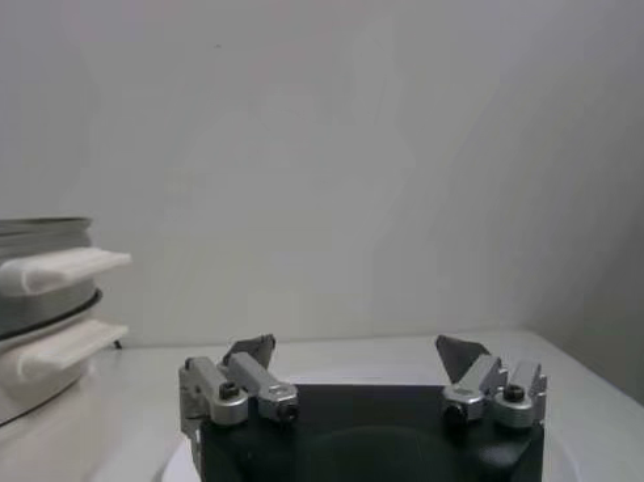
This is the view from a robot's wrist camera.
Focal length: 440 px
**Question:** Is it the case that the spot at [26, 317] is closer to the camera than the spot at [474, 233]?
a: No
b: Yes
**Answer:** b

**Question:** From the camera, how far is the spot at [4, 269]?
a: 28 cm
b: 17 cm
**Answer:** a

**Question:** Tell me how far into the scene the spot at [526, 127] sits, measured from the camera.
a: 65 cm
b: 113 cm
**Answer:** a

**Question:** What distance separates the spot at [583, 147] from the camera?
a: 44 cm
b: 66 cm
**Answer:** b

